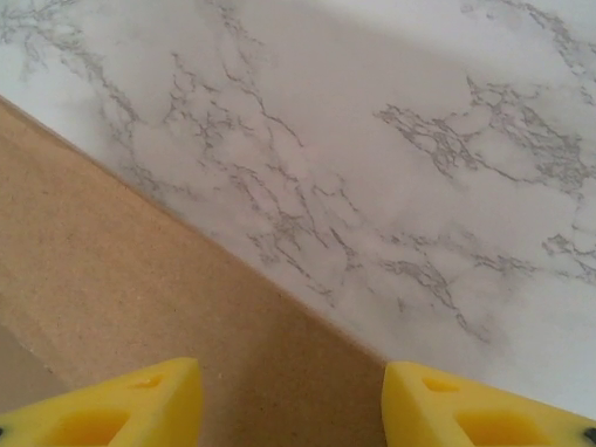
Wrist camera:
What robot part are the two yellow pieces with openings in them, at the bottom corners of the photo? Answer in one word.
Gripper

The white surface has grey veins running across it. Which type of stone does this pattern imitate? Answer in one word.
Marble

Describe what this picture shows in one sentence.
Two yellow gripper fingers are seen at the bottom of the view, above a plain brown surface that meets a white surface with grey veining along a diagonal edge.

Give me the depth of the point @ 93,260. Round it.
12 cm.

How far from the camera would you say pixel 480,332 is? Round it.
24 cm.

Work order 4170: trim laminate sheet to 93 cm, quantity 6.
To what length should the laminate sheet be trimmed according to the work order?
93 cm

